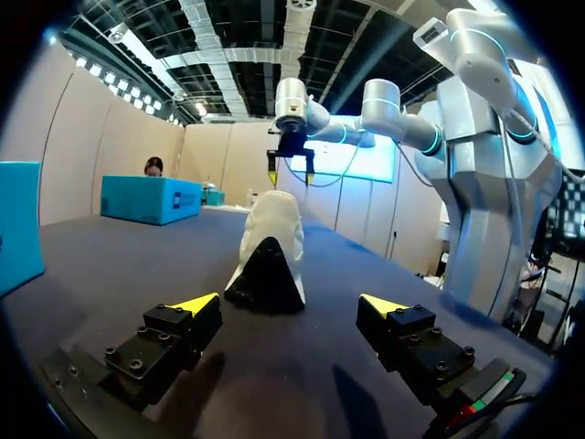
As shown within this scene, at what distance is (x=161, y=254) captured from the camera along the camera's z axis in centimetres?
27.6

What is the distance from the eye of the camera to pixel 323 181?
6.995ft

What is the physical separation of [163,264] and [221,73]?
548.3 cm

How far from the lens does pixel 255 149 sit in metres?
2.34

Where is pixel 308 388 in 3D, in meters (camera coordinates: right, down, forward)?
(0.012, 0.111, 0.095)

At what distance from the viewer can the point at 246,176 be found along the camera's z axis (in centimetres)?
239.0

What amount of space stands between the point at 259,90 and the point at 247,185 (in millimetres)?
4302

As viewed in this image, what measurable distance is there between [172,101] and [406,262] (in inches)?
308.82

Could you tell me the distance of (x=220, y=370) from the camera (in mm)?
99

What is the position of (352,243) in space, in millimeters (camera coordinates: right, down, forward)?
(217, 70, 658)

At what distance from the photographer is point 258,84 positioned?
4601 mm

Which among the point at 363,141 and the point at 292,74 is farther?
the point at 292,74

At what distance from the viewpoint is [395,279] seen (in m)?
0.33

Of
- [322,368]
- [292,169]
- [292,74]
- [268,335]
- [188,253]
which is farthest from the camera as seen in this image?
[292,74]

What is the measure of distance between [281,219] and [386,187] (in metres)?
2.56

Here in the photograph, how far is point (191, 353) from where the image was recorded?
0.06m

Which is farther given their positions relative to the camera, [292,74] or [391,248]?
[292,74]

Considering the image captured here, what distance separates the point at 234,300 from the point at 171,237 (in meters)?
0.30

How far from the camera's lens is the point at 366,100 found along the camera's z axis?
481mm

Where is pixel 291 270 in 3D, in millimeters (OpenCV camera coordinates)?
(0, 47, 192)

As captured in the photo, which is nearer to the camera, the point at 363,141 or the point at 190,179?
the point at 363,141

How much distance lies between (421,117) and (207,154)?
259.8 cm

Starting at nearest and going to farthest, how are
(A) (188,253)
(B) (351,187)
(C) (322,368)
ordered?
1. (C) (322,368)
2. (A) (188,253)
3. (B) (351,187)
